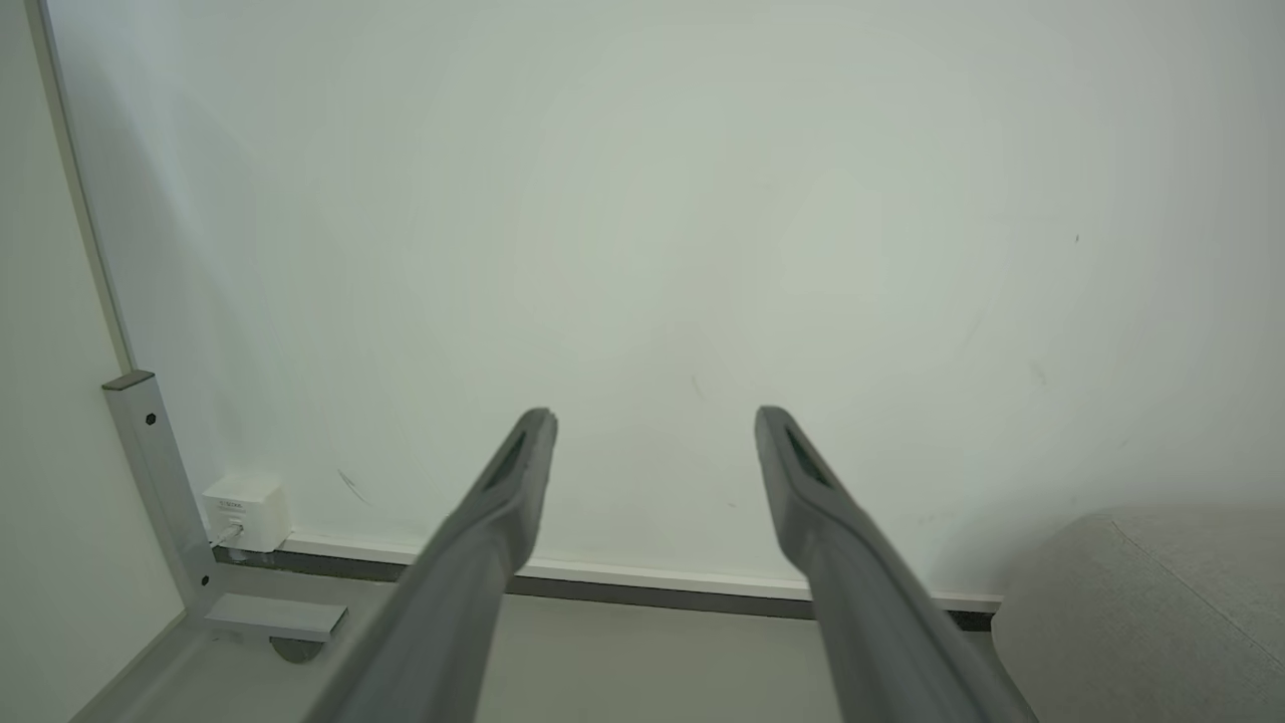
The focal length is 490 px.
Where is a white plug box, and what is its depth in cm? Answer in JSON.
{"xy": [243, 498], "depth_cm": 65.8}
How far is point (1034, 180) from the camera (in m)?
0.521
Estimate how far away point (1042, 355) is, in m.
0.596
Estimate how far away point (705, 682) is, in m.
0.656
